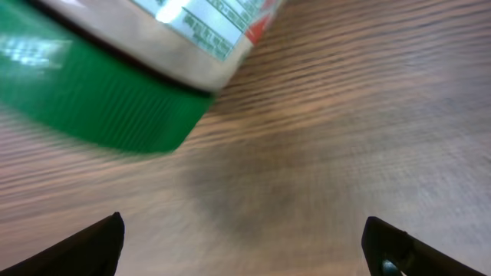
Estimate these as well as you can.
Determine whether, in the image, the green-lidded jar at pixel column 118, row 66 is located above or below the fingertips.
above
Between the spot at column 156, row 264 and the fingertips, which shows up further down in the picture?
the spot at column 156, row 264
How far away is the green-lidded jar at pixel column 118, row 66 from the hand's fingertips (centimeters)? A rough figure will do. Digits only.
7
